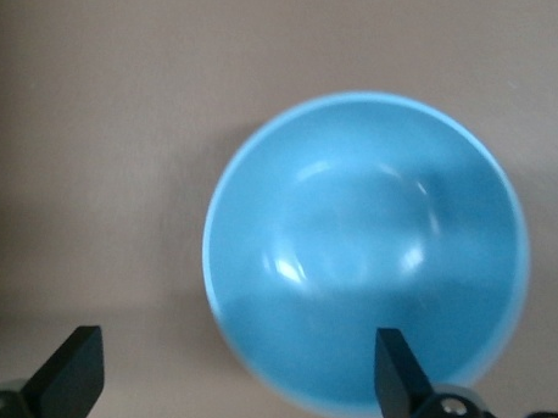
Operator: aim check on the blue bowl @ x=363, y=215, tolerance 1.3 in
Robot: No
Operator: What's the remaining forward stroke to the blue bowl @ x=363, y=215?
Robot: 0.07 m
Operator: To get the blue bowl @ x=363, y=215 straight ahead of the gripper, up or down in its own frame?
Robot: Up
